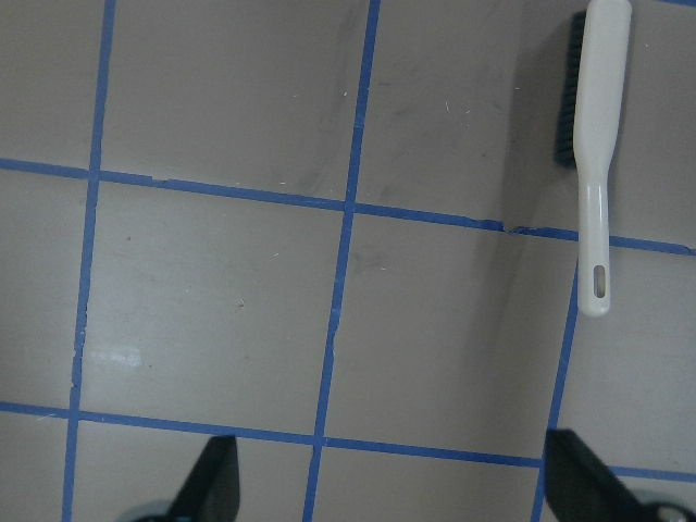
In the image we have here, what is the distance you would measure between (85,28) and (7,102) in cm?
10.1

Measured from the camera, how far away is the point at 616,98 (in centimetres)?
44.2

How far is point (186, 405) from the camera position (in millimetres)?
504

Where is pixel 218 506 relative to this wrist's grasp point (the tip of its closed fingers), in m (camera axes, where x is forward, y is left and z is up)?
(-0.037, 0.044, -0.002)

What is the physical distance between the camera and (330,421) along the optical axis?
0.512 metres

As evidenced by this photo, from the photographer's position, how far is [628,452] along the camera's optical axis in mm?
529

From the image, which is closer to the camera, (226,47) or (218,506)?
(218,506)

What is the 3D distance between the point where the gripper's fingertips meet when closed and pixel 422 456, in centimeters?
39.1

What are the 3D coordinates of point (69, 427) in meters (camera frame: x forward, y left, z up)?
(0.502, 0.280, -0.165)

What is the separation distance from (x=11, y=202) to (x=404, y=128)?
38.0 cm

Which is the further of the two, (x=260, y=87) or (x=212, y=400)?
(x=212, y=400)

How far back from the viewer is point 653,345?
0.517m

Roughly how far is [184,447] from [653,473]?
0.491 meters

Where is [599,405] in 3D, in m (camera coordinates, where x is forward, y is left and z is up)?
(0.522, -0.260, -0.147)

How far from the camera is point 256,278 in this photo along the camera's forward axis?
1.619 feet

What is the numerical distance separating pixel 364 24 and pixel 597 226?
0.279m

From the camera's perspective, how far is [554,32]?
0.479 m

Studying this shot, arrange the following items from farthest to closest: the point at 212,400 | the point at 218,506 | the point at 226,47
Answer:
the point at 212,400, the point at 226,47, the point at 218,506

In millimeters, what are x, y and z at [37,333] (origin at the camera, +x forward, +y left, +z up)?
(491, 304, -69)

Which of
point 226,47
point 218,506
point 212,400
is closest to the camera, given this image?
point 218,506

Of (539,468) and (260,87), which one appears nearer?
(260,87)

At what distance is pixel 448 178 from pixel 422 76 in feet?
0.327

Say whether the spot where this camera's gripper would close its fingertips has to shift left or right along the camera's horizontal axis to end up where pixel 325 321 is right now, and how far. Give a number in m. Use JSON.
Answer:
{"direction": "left", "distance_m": 0.036}

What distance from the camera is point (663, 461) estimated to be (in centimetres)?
53.2

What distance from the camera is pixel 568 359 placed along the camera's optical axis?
515mm

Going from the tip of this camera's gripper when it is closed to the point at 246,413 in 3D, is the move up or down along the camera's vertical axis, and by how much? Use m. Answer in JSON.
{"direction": "down", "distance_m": 0.094}

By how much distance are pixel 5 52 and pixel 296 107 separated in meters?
0.271
